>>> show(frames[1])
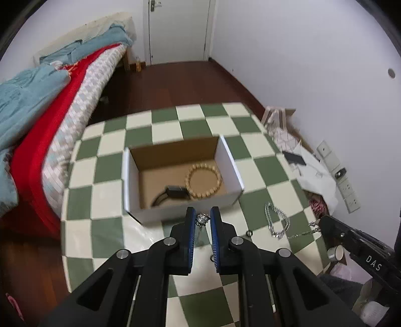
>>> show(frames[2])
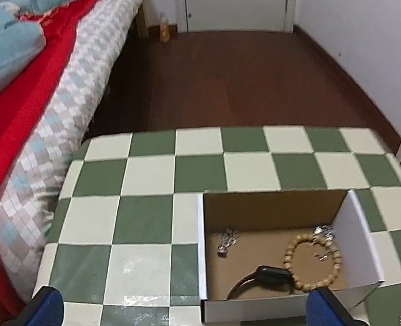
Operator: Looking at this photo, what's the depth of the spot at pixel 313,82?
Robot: 1.588 meters
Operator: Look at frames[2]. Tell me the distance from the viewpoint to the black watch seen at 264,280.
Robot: 0.294 meters
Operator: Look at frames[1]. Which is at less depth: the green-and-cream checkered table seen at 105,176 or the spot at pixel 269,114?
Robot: the green-and-cream checkered table seen at 105,176
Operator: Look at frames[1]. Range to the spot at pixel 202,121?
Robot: 0.414 meters
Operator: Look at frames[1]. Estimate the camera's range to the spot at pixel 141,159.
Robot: 0.285 meters
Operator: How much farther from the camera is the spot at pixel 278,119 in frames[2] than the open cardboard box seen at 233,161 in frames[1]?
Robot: 1.046 meters
